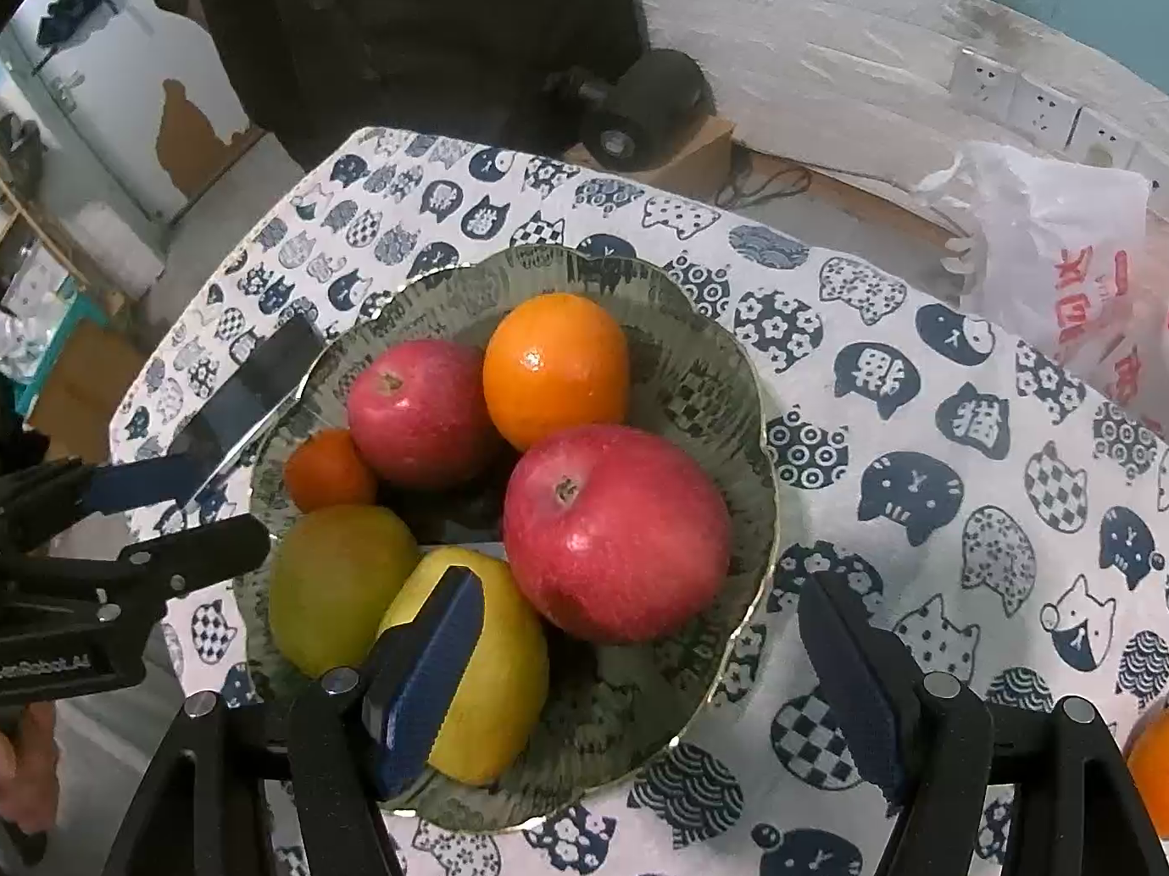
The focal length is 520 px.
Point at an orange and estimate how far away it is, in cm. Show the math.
Position in the image: (554, 368)
Endpoints: (483, 386), (625, 346)
Apparent size = sqrt((625 - 483)^2 + (386 - 346)^2) = 148 px
Actual size: about 5.6 cm
Depth = focal length * actual size / apparent size = 520 * 5.6 / 148 = 19.7 cm
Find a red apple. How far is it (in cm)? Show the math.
Position in the image: (615, 525)
Endpoints: (503, 534), (730, 534)
Apparent size = 730 - 503 = 227 px
Actual size: about 6.9 cm
Depth = focal length * actual size / apparent size = 520 * 6.9 / 227 = 15.8 cm
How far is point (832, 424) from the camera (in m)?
0.20
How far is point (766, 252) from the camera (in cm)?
23.5
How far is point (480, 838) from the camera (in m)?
0.16
